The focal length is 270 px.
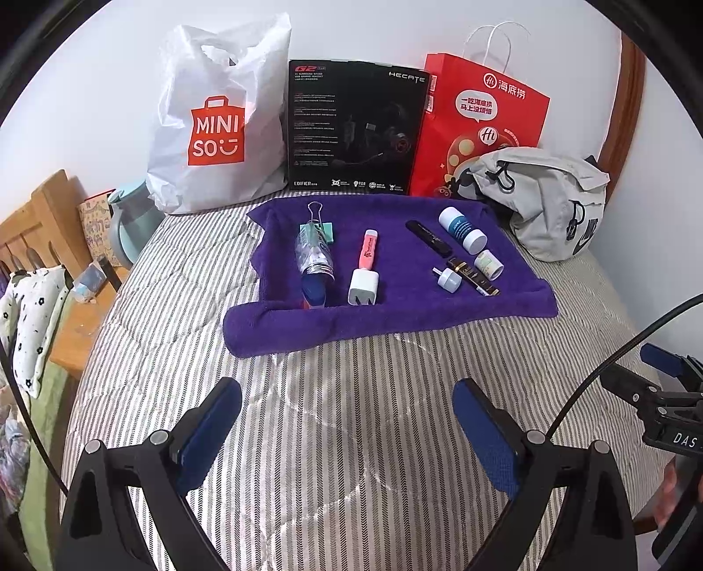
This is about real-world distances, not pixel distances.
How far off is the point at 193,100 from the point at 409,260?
379 millimetres

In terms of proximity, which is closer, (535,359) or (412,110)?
(535,359)

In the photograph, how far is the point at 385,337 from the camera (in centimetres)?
26.3

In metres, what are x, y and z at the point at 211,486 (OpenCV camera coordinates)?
(-0.107, 0.144, 0.158)

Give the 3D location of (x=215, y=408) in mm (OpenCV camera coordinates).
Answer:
(-49, 38, 86)

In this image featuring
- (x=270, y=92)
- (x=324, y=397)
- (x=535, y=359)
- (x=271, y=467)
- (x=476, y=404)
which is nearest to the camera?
(x=476, y=404)

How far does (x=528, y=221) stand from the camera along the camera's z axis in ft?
1.178

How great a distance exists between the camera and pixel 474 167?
0.361 meters

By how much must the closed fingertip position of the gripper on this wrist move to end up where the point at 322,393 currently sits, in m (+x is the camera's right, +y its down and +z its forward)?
(-0.021, 0.042, 0.092)

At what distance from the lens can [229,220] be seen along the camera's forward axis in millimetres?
380

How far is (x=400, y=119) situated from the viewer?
343 millimetres

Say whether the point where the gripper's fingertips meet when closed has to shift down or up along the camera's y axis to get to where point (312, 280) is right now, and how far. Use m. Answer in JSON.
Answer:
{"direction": "up", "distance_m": 0.058}

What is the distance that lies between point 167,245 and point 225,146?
0.564 ft

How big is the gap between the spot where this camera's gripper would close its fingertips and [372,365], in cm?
11.7

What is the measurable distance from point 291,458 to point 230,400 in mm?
116

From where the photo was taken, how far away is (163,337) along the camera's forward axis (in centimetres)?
24.2

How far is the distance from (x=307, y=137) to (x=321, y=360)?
1.119 ft

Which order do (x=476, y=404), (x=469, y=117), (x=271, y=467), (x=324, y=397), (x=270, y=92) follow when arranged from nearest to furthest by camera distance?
1. (x=476, y=404)
2. (x=271, y=467)
3. (x=324, y=397)
4. (x=270, y=92)
5. (x=469, y=117)

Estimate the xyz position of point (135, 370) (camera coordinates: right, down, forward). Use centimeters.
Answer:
(-22.3, 6.9, 21.3)

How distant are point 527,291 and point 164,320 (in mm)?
440

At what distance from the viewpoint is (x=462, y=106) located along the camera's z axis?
30.3 centimetres

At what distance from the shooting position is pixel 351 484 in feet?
0.565

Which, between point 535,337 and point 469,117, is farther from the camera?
point 469,117

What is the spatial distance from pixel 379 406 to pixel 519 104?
497mm

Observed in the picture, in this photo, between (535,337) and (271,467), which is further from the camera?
(535,337)

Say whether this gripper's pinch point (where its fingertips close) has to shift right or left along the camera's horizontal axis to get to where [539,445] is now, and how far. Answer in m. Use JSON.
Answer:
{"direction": "right", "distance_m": 0.061}

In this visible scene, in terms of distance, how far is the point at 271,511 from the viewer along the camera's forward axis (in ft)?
0.500
